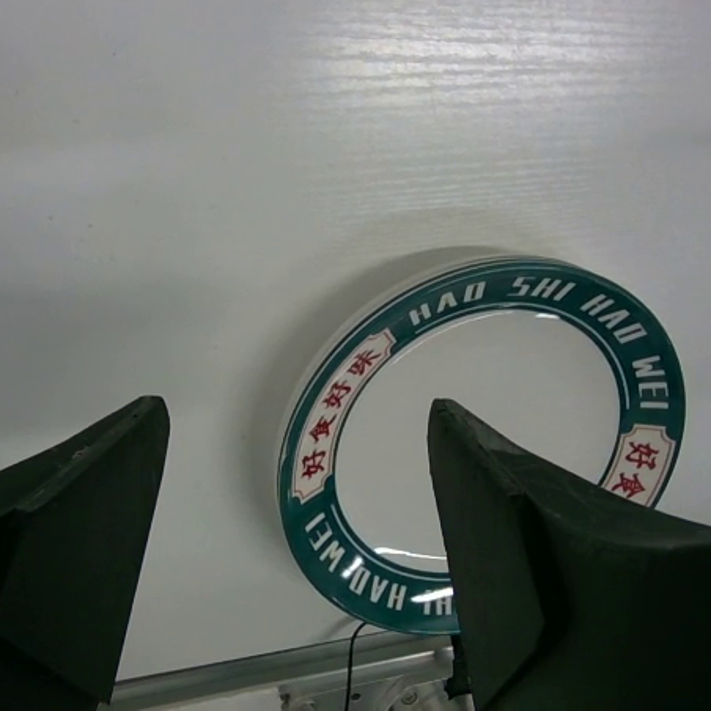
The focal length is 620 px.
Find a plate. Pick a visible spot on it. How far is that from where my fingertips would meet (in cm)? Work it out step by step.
Where the fingertips would meet: at (294, 409), depth ≈ 14.9 cm
Plate: at (537, 342), depth ≈ 28.1 cm
Ahead = object depth − fingertip depth = 28.1 − 14.9 = 13.2 cm
Right of the fingertips ≈ 10.6 cm
Down from the fingertips ≈ -1.6 cm
Straight-line distance = √(ahead² + right² + down²) = √(13.2² + 10.6² + (-1.6)²) = 17.0 cm
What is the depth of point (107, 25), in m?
0.210
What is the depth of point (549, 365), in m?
0.287
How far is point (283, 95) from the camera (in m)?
0.230
